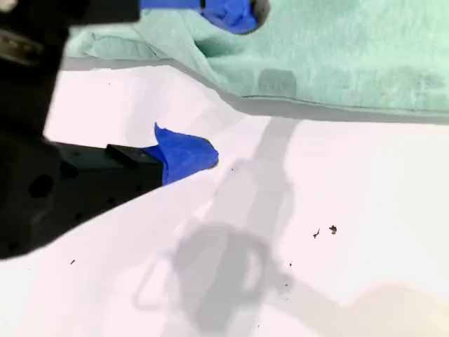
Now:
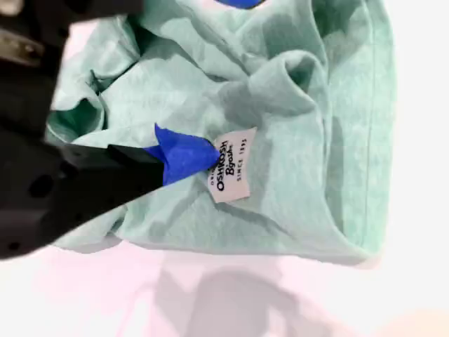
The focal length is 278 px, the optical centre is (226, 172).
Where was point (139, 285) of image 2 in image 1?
[212, 135]
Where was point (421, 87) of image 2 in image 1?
out of view
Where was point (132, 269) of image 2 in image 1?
[206, 124]
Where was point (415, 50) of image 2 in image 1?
out of view
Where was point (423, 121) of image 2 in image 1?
out of view
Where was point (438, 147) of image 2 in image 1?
out of view
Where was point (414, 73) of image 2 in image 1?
out of view
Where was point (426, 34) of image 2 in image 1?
out of view
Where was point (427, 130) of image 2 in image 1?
out of view
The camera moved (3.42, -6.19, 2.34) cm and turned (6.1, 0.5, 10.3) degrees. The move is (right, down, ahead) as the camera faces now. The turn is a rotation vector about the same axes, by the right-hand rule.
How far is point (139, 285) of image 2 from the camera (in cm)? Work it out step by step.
Match in image 1: (212, 135)
Lens distortion: small
With the camera's turn undone = (212, 135) rotated by (-6.1, -0.5, -10.3) degrees = (206, 168)
Parallax in y = 168 − 285 = -117 px
Pixels from centre = 168 − 172 = -4 px
Depth = (focal length × move down − pixels from centre × move ahead) ÷ parallax = (278 × (-6.19) − (-4) × 2.34) ÷ (-117) = (-1720.82 − (-9.36)) ÷ (-117) = -1711.46 ÷ (-117) = 14.6 cm
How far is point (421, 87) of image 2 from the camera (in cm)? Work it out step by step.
Match in image 1: out of view, so can't triangulate
Estimated depth ≈ 9.5 cm
